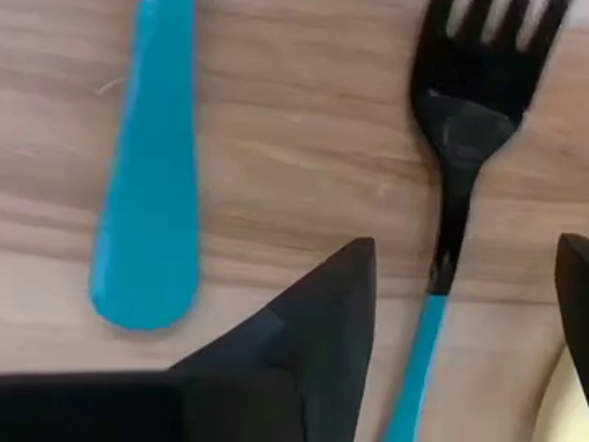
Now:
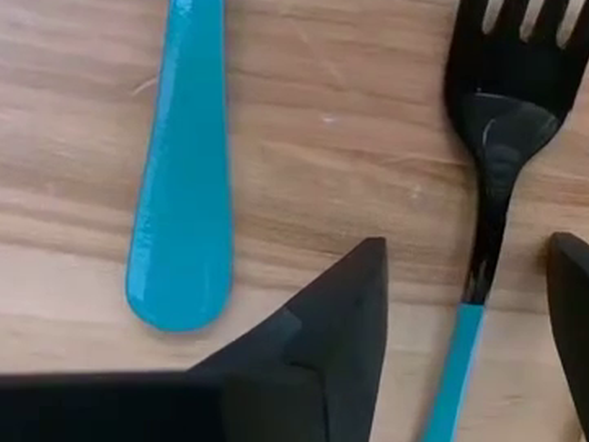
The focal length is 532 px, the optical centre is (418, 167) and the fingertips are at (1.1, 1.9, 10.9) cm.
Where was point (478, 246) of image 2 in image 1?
[442, 241]
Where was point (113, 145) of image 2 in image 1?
[77, 144]
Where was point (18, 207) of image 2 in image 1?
out of view
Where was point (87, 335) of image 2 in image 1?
[49, 336]
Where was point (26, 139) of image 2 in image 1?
out of view
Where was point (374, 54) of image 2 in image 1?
[341, 56]
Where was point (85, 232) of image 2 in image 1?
[46, 232]
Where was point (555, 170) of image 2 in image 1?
[513, 167]
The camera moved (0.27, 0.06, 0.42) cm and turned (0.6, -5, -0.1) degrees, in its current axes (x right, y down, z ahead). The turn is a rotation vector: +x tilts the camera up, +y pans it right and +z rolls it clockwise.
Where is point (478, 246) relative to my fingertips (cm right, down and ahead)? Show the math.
In image 1: (442, 241)
Lens distortion: small
With the camera's turn undone = (442, 241) rotated by (-0.6, 5, 0.1) degrees = (489, 247)
Shift in x = 489 - 478 = 11 px
Pixels from centre = 489 - 418 = 71 px
Depth = (focal length × move right - pixels from centre × move ahead) / shift = (532 × 0.27 - 71 × 0.42) / 11 = (143.64 - 29.82) / 11 = 113.82 / 11 = 10.3 cm
Right of the camera = (x - centre x) × depth / focal length = (478 - 418) × 10.3 / 532 = 1.2 cm
Down from the camera = (y - centre y) × depth / focal length = (246 - 167) × 10.3 / 532 = 1.5 cm
Offset = (right, down, depth) - fingertips = (1.2, 1.5, 10.3) - (1.1, 1.9, 10.9) = (0.1, -0.4, -0.6) cm
Would the fingertips close on that exact spot? yes
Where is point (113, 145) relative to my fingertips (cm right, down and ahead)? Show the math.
In image 1: (77, 144)
Lens distortion: small
With the camera's turn undone = (77, 144) rotated by (-0.6, 5, 0.1) degrees = (139, 150)
Shift in x = 139 - 113 = 26 px
Pixels from centre = 139 - 418 = -279 px
Depth = (focal length × move right - pixels from centre × move ahead) / shift = (532 × 0.27 - (-279) × 0.42) / 26 = (143.64 - (-117.18)) / 26 = 260.82 / 26 = 10.0 cm
Right of the camera = (x - centre x) × depth / focal length = (113 - 418) × 10.0 / 532 = -5.7 cm
Down from the camera = (y - centre y) × depth / focal length = (145 - 167) × 10.0 / 532 = -0.4 cm
Offset = (right, down, depth) - fingertips = (-5.7, -0.4, 10.0) - (1.1, 1.9, 10.9) = (-6.8, -2.3, -0.9) cm
Would the fingertips close on that exact spot? no
